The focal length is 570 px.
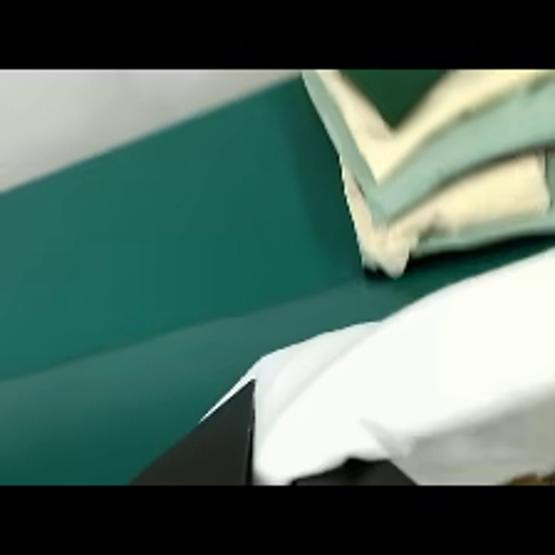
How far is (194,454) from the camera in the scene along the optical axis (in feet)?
0.384

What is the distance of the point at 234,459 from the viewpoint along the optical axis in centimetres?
11.7

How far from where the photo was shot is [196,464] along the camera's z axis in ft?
0.368

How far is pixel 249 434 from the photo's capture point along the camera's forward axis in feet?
0.423
